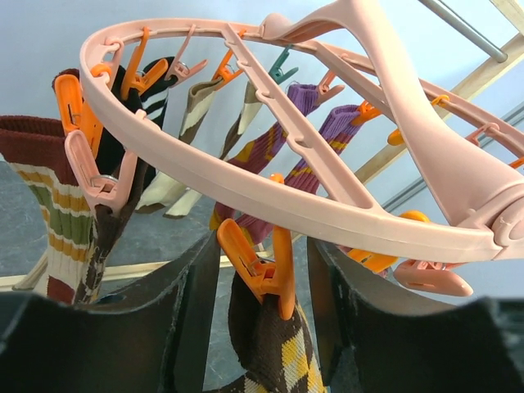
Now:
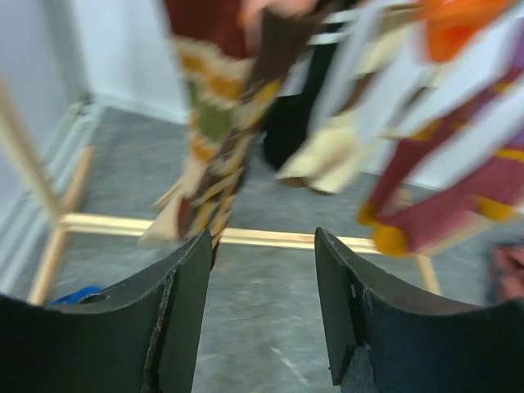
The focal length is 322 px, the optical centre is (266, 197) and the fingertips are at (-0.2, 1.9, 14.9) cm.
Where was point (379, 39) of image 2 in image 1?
[191, 110]
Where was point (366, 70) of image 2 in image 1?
[192, 125]
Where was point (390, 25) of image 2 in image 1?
[196, 101]
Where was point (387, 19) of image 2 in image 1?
[193, 99]
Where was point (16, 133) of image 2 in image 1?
out of view
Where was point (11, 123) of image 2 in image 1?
out of view
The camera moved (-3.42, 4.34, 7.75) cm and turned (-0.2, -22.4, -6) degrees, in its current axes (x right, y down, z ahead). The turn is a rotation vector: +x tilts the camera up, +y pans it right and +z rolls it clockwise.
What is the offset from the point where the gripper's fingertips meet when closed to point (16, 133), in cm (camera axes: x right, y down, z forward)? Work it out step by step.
In image 1: out of view, so can't triangulate
Depth by eye ~ 28.1 cm
Right of the camera ~ -22.2 cm
Down from the camera ~ -5.7 cm
From the fingertips = (right, down, depth) - fingertips = (-22.2, -5.7, 28.1) - (-0.2, 1.9, 14.9) = (-22.0, -7.6, 13.2) cm
If I closed now, would that point be between the fingertips? no
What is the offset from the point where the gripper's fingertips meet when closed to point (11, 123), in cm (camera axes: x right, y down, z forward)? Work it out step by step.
In image 1: out of view, so can't triangulate
Depth by eye ~ 27.1 cm
Right of the camera ~ -21.8 cm
Down from the camera ~ -6.4 cm
From the fingertips = (right, down, depth) - fingertips = (-21.8, -6.4, 27.1) - (-0.2, 1.9, 14.9) = (-21.6, -8.3, 12.2) cm
If I closed now, would that point be between the fingertips? no
